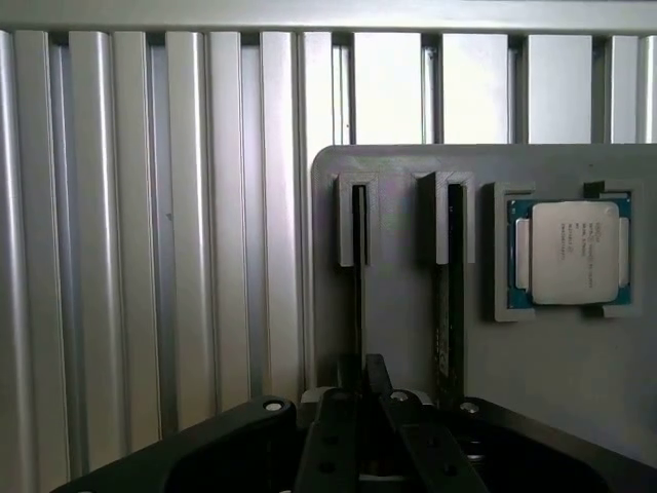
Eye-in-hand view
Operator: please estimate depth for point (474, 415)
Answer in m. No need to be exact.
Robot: 0.10 m, roughly.
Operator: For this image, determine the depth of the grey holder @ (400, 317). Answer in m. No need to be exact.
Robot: 0.17 m.
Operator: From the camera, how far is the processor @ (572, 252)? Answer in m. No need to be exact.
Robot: Estimated at 0.16 m.
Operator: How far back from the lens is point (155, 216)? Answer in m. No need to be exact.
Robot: It's roughly 0.18 m from the lens.
